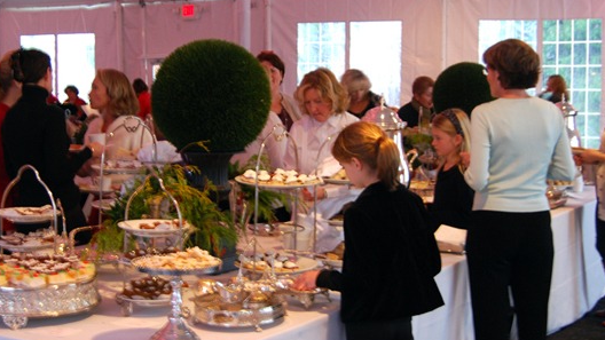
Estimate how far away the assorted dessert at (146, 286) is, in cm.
229.3
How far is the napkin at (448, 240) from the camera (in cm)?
330.3
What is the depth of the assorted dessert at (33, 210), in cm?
271.7
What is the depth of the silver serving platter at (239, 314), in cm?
212.3
